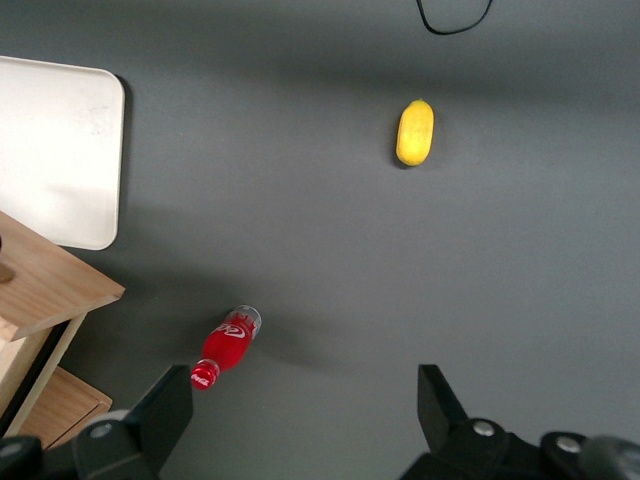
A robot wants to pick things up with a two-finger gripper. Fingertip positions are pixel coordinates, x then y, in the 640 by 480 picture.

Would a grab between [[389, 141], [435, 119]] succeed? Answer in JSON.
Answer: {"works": true}

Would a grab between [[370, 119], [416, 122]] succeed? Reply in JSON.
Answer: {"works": false, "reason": "finger_hits_object"}

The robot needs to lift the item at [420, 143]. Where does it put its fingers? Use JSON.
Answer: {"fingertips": [[389, 132], [435, 135]]}

